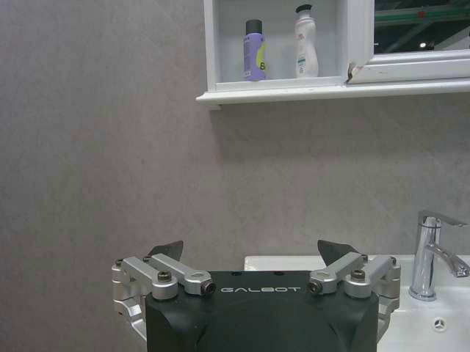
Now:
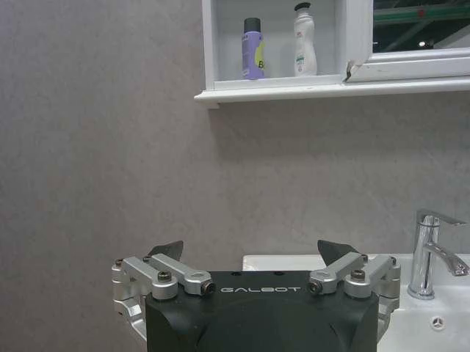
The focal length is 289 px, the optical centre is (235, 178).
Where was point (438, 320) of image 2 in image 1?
[440, 322]
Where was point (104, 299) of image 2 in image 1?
[105, 300]
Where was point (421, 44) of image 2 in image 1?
[422, 45]
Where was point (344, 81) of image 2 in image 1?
[345, 83]
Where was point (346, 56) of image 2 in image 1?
[348, 58]
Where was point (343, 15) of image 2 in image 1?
[344, 17]
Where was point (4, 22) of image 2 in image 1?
[7, 23]
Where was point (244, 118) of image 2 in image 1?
[245, 119]
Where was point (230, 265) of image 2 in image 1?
[230, 266]
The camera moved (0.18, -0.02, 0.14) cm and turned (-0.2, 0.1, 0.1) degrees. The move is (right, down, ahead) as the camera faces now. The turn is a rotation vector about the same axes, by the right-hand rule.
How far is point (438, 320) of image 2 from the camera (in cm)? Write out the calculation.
In image 1: (440, 322)
Lens distortion: small
Without the rotation = (440, 322) rotated by (0.2, -0.1, -0.1) degrees = (439, 320)
Shift in x = 439 - 438 = 1 px, too small to triangulate
Depth ≈ 55.9 cm
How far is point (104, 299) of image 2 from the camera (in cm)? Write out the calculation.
In image 1: (105, 300)
Lens distortion: small
Without the rotation = (105, 300) rotated by (0.2, -0.1, -0.1) degrees = (105, 299)
Shift in x = 105 - 104 = 1 px, too small to triangulate
Depth ≈ 76.4 cm
